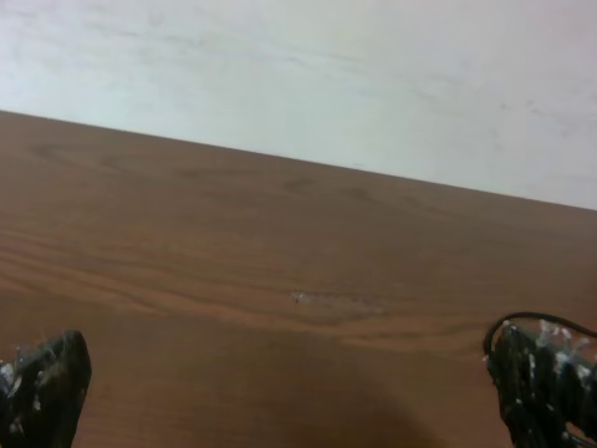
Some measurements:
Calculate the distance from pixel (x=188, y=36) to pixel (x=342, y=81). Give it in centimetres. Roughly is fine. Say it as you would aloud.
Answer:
Twenty-two centimetres
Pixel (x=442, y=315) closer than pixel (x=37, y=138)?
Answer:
Yes
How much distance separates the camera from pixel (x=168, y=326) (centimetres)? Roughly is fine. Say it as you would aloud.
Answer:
Thirty centimetres
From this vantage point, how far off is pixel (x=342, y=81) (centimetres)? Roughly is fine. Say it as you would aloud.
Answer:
Fifty-six centimetres
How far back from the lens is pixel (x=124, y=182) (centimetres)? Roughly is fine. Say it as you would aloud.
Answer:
Forty-seven centimetres
